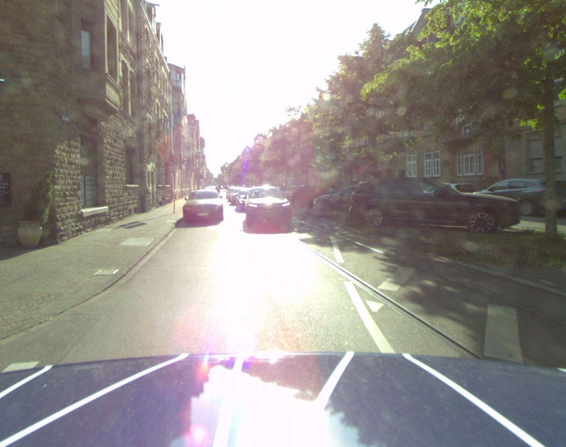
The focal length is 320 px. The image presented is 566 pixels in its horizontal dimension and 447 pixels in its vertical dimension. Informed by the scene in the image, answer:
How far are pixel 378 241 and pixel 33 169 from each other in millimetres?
9279

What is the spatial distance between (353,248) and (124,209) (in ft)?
33.6

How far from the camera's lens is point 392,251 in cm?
838

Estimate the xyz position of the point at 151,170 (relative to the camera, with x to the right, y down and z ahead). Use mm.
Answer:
(-8350, -3312, 19073)

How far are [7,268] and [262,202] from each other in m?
8.36

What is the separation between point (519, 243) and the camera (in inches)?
333

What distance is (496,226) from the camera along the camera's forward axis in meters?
9.60

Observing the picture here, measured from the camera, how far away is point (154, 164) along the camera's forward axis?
19.9m

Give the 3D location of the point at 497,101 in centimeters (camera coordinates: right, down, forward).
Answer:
(414, -243, 673)

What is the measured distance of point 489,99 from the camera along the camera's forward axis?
23.0 ft

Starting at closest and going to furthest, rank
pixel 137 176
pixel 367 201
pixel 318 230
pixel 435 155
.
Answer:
pixel 367 201 → pixel 318 230 → pixel 137 176 → pixel 435 155

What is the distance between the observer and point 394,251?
328 inches

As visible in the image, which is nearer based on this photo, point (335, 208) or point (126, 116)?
point (126, 116)

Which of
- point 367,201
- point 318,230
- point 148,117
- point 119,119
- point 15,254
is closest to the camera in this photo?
point 15,254

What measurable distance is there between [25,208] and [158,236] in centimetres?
402

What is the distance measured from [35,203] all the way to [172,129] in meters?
24.8

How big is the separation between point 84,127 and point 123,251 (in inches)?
181

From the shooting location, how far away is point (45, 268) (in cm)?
619

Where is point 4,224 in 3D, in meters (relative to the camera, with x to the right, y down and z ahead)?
(-6.73, 0.03, 6.96)

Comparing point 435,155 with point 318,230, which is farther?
point 435,155

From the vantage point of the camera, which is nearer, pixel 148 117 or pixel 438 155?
pixel 148 117

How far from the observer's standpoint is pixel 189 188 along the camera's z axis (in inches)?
1880

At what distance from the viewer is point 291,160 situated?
75.8 ft
